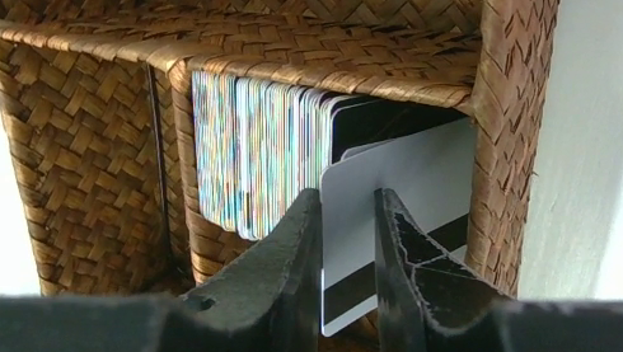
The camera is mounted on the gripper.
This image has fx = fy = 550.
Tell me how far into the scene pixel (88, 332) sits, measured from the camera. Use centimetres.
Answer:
3.4 centimetres
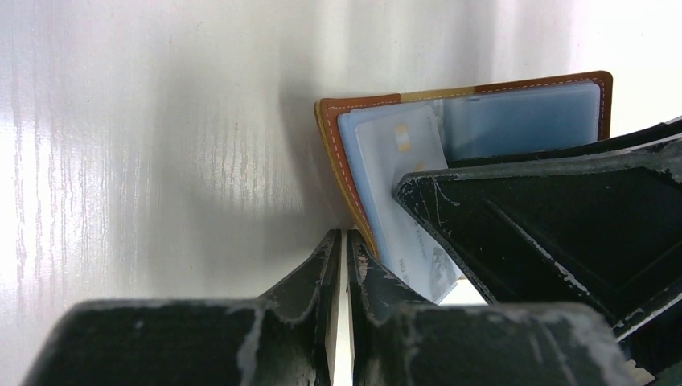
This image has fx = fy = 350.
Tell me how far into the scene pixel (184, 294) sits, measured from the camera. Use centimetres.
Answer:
12.0 centimetres
